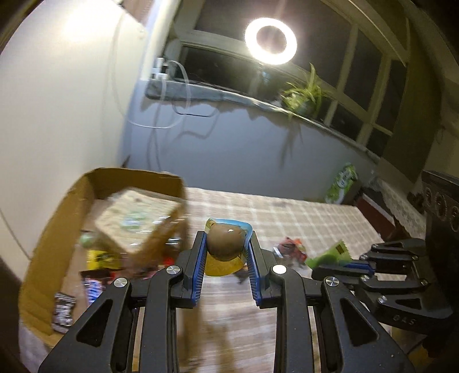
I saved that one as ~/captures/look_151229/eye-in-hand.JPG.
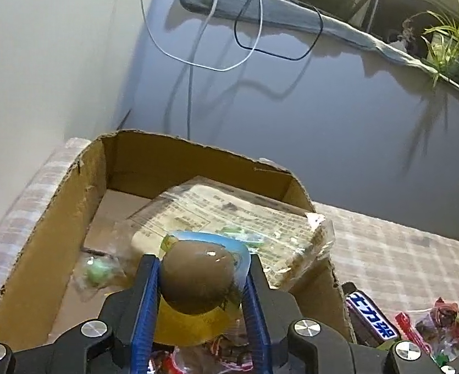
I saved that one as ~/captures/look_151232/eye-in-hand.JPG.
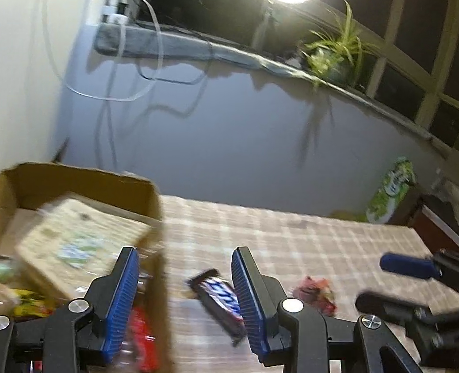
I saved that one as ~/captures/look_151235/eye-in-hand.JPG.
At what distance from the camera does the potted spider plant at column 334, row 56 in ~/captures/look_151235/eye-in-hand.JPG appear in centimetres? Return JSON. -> {"estimate_cm": 68.1}
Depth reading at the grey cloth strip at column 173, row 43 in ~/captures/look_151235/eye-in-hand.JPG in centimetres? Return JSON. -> {"estimate_cm": 58.6}
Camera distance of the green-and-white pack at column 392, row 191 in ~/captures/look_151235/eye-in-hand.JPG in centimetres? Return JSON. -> {"estimate_cm": 92.4}
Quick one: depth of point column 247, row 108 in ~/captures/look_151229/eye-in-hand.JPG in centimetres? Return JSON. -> {"estimate_cm": 65.5}
